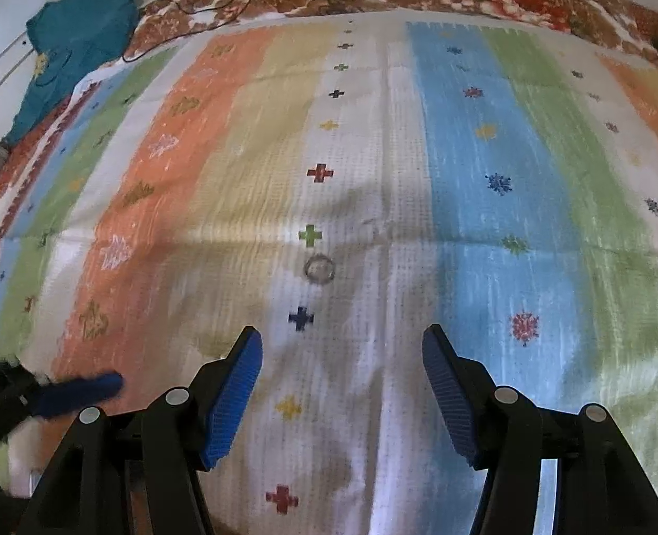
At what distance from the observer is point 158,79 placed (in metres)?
0.39

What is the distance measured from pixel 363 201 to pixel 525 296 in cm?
13.2

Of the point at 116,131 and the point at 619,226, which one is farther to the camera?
the point at 116,131

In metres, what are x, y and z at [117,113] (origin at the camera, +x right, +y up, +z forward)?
(-0.326, 0.228, 0.373)

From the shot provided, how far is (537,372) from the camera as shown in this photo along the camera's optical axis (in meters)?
0.16

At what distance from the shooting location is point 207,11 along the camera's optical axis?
1.651 feet

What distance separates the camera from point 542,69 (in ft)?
0.97

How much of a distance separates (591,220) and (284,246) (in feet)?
0.81

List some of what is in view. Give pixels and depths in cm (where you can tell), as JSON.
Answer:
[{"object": "teal garment", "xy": [80, 42]}, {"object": "striped cloth", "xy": [459, 132], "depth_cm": 25.1}]

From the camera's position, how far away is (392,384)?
0.17 meters

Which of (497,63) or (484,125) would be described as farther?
(497,63)

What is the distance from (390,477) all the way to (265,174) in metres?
0.24

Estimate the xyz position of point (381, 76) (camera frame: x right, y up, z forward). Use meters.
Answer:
(0.054, 0.206, 0.303)

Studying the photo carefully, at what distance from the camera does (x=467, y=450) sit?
68 mm

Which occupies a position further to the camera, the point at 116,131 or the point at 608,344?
the point at 116,131

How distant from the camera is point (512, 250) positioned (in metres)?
0.20

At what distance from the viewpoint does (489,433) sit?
65 millimetres

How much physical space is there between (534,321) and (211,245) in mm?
234
